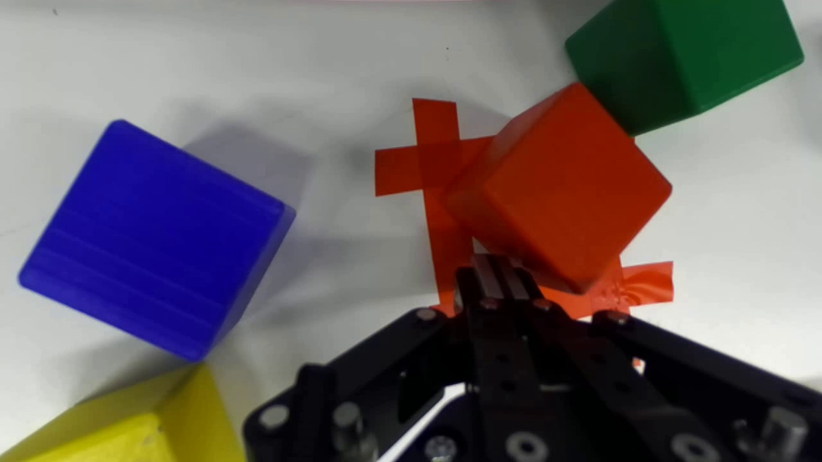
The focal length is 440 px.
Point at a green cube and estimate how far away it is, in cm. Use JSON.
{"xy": [669, 55], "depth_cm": 14.5}
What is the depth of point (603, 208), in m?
0.134
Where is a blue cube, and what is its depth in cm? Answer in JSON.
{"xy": [152, 254], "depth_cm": 11.5}
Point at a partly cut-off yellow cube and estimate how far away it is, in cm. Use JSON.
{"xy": [155, 422], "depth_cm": 11.5}
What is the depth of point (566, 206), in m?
0.131
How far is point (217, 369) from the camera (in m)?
0.165
